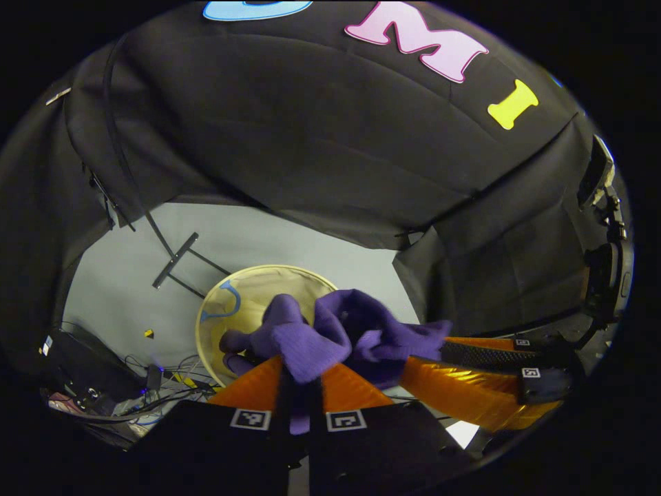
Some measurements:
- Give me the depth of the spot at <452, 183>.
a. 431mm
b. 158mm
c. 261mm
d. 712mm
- d
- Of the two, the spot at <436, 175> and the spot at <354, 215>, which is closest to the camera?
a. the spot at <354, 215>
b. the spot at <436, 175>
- b
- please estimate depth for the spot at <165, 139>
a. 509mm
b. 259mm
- a
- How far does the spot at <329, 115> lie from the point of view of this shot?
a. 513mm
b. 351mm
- a
